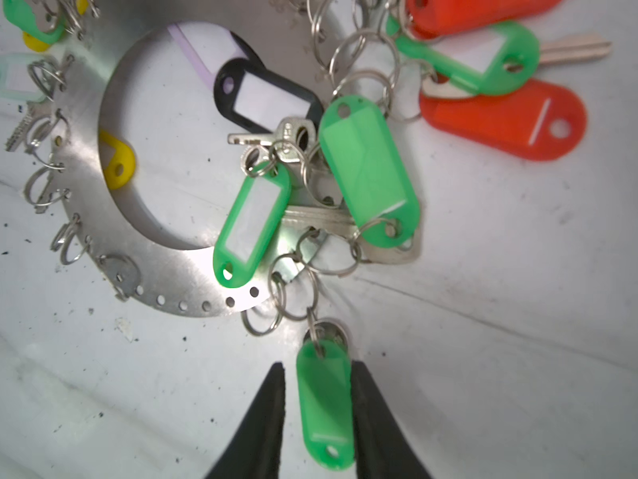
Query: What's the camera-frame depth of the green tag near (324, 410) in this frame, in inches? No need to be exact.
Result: 4
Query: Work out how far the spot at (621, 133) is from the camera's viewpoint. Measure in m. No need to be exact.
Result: 0.08
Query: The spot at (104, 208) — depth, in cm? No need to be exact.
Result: 12
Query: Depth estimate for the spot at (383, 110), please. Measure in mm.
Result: 95
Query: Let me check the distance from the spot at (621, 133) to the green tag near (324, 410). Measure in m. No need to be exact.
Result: 0.12
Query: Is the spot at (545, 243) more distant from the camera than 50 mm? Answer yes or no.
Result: Yes
